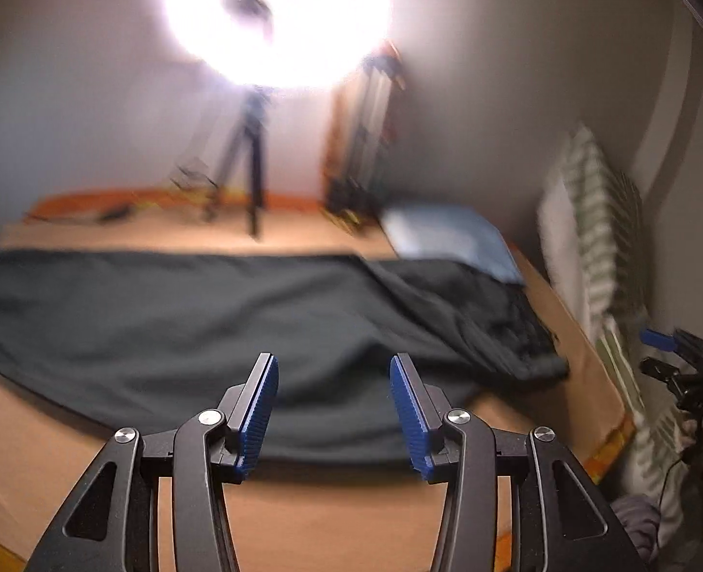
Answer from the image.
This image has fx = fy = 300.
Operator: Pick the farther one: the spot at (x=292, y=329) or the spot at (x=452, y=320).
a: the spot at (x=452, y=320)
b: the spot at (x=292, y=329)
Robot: a: the spot at (x=452, y=320)
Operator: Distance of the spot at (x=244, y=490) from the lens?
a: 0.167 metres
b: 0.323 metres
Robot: a: 0.167 metres
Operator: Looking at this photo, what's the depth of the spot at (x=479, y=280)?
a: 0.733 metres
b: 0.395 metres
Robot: b: 0.395 metres
